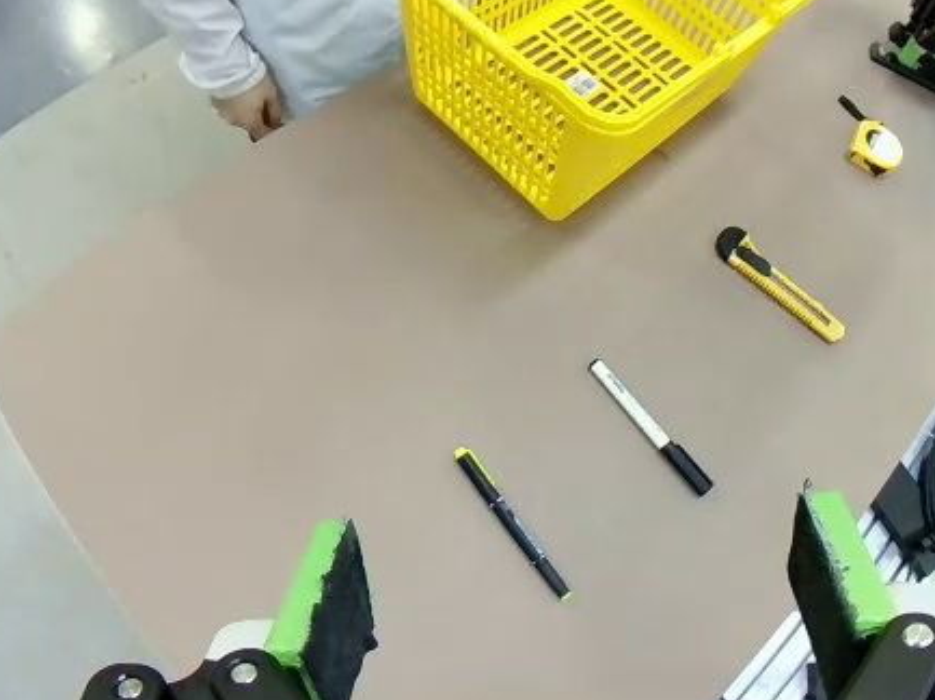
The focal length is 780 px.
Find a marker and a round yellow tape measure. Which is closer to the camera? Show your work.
Marker: pixel (664, 443), depth ≈ 59.4 cm
Round yellow tape measure: pixel (875, 147), depth ≈ 76.6 cm
Compare the depths: 59.4 < 76.6
Closer to the camera: marker
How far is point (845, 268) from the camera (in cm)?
71.4
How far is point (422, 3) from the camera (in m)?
0.561
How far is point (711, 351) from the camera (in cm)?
64.7
